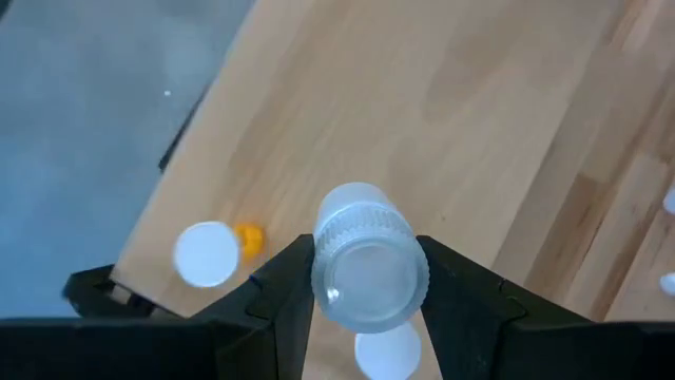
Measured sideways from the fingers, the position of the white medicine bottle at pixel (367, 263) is 3 millimetres left.
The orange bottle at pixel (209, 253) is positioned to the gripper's left.
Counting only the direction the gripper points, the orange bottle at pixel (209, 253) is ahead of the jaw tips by 26 millimetres.
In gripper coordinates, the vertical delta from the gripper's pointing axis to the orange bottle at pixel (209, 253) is 16 millimetres down.
